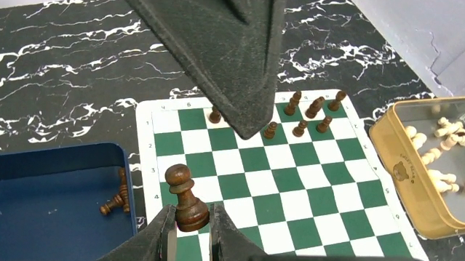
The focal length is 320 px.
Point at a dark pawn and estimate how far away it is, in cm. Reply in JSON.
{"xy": [192, 210], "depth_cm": 13.2}
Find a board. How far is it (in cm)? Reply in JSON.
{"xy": [304, 189], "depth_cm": 41.4}
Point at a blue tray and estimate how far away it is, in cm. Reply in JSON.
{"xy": [19, 200], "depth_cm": 36.4}
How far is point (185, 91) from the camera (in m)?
0.47
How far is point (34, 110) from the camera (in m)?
0.42
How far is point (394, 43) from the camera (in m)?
0.59
